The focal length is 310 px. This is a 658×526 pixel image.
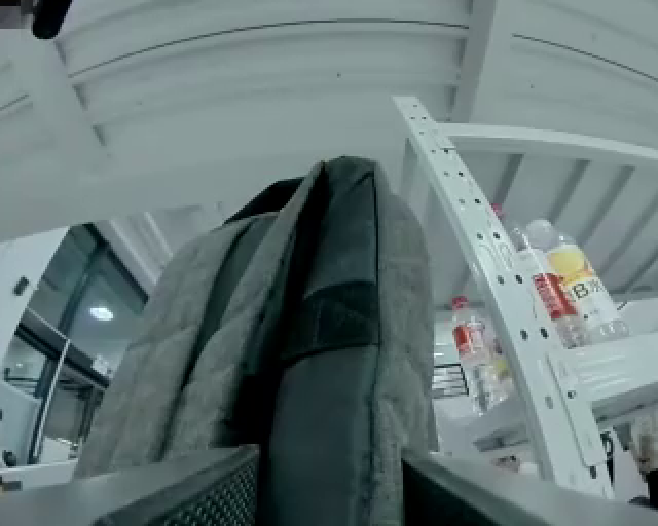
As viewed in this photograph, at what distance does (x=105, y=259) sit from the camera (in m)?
4.26

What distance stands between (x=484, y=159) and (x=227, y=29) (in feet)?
4.07

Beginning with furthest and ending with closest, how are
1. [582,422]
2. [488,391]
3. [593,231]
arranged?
1. [593,231]
2. [488,391]
3. [582,422]

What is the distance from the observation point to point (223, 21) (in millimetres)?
1111

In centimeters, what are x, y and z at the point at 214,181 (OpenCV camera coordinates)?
(-54.1, -39.1, 142.2)

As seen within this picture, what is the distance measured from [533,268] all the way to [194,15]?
59.75 inches

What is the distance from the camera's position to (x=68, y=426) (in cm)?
298.0

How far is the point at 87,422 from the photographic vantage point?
328.2 cm

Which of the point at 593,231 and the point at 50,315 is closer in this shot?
the point at 593,231

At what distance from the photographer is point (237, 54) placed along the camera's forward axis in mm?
1223

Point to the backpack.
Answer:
(319,358)

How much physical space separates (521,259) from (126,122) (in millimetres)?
1774

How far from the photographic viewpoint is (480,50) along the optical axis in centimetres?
112.7

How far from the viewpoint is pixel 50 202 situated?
137.4 centimetres

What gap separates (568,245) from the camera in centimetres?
31.7

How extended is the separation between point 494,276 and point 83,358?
4728 mm

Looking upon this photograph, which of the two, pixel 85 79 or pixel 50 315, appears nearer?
pixel 85 79

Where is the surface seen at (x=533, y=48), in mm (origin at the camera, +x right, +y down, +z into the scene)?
(984, -1063, 1203)
